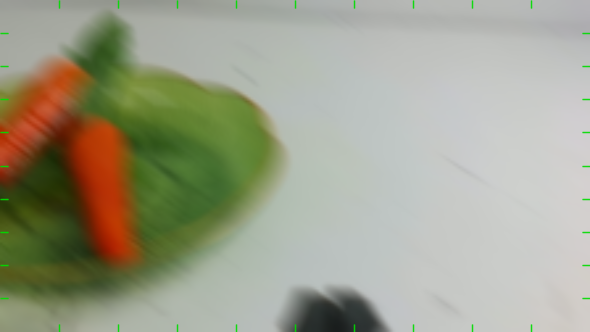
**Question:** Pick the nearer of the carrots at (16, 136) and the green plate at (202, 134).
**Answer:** carrots

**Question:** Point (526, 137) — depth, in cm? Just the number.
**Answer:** 49.5

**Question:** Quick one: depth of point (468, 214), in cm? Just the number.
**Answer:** 39.9

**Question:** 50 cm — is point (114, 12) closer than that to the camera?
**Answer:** no

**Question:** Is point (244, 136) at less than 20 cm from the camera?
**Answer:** no

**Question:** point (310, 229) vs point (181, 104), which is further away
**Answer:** point (181, 104)

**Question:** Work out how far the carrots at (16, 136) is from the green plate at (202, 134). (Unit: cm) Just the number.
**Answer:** 12.9

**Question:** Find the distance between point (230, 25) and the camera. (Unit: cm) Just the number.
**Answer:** 72.3

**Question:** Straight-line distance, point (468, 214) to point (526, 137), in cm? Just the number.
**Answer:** 13.8

